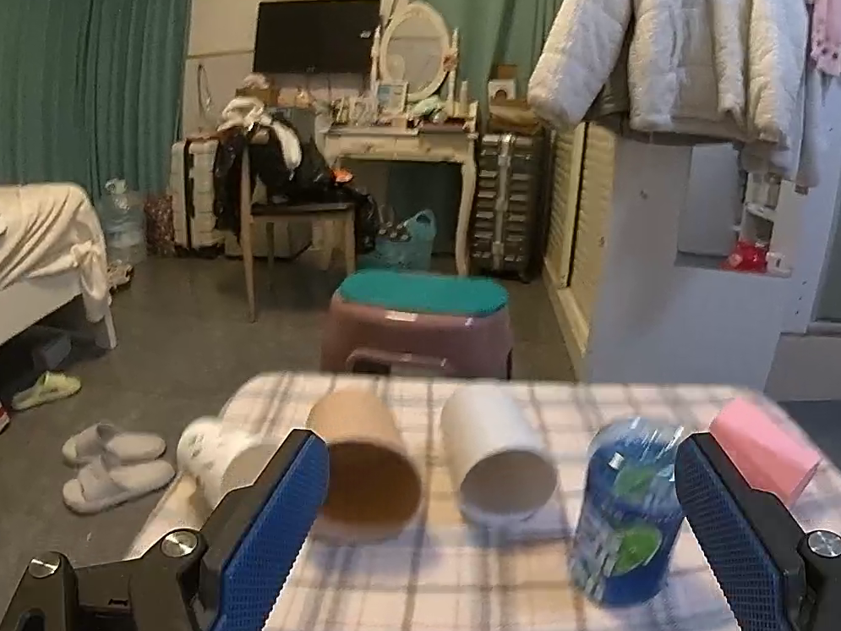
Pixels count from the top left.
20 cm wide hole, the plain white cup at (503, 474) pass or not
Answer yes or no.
yes
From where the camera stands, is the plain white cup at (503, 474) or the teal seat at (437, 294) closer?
the plain white cup
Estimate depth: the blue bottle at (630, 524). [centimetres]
26.1 cm
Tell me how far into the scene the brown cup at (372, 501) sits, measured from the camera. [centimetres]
35.3 cm
